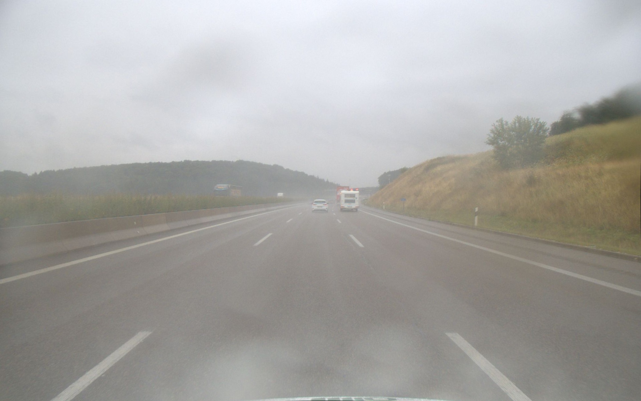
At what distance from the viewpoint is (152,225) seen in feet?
74.9

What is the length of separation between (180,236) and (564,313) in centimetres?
1694

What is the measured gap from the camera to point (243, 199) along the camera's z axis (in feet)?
173

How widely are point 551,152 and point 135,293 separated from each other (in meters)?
52.9

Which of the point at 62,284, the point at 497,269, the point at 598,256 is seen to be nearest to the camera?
the point at 62,284

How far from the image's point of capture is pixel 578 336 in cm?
608

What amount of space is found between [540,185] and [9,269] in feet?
105

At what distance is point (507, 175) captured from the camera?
4516 centimetres

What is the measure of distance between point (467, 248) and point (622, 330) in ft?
35.8

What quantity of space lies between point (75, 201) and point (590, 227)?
20503 mm

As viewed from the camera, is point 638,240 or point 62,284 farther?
point 638,240

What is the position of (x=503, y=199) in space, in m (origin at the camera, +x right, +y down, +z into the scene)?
(12.57, 0.16, 38.08)

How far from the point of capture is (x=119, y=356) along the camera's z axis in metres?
5.21

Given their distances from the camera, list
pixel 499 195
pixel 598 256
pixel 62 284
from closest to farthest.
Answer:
pixel 62 284
pixel 598 256
pixel 499 195

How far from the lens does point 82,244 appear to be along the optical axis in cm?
1558

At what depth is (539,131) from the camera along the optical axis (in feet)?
170

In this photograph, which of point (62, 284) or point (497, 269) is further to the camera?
point (497, 269)

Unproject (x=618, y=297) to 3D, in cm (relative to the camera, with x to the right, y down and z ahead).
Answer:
(467, 153, 860)

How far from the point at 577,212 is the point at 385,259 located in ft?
52.4

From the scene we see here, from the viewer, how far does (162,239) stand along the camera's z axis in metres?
19.9

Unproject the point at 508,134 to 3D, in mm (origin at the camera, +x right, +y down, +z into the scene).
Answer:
(18083, -5914, 53209)

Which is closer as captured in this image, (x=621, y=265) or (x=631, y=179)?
(x=621, y=265)

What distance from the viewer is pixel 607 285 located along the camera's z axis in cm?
971
